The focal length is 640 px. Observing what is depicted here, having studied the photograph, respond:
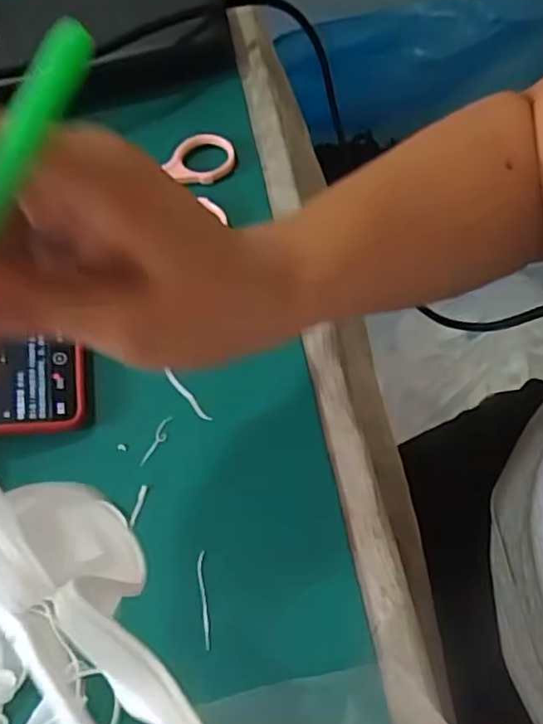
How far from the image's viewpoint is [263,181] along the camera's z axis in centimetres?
39.3

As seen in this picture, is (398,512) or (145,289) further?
(398,512)

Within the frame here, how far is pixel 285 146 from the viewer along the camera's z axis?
0.406 metres

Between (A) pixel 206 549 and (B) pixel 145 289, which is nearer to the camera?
(B) pixel 145 289

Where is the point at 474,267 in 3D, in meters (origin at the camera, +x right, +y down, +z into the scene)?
(0.108, -0.049, 0.337)

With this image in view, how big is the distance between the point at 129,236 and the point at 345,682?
0.217m

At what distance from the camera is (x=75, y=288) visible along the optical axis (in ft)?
0.671

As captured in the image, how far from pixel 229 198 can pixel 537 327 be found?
0.631 metres

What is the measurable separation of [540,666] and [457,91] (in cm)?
103.8

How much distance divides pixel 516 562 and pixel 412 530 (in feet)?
0.277

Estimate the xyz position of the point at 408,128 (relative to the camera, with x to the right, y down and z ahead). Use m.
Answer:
(0.257, -0.427, 1.226)

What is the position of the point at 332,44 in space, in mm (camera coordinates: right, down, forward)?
(96, -469, 1018)

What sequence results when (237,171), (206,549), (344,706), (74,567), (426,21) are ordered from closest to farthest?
(74,567)
(344,706)
(206,549)
(237,171)
(426,21)

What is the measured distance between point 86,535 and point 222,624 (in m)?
0.120

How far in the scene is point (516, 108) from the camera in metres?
0.346

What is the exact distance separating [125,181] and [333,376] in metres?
0.177

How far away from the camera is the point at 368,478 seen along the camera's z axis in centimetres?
32.1

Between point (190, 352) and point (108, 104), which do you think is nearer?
point (190, 352)

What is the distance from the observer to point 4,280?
0.194 m

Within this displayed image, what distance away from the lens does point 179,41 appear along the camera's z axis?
1.357 feet

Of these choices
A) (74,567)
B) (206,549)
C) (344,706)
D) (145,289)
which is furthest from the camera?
(206,549)

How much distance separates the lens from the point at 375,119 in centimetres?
117.6

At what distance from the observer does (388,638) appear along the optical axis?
0.288 metres
